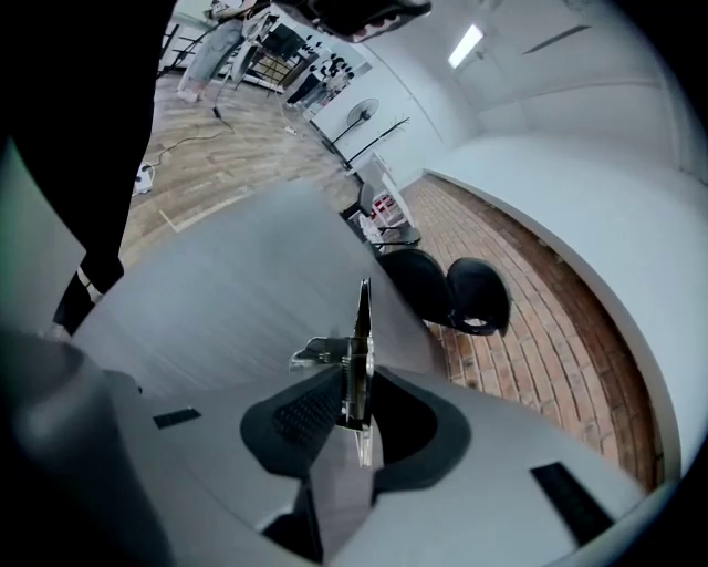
<question>camera to pixel column 301, row 245 distance pls
Measure in cm.</question>
<answer>23.3 centimeters</answer>
<question>Which is further off, pixel column 492, row 210 or pixel column 230, row 233?</question>
<answer>pixel column 492, row 210</answer>
<question>Do you think pixel column 475, row 271 or pixel column 490, row 337 is closer to the camera?</question>
<answer>pixel column 475, row 271</answer>
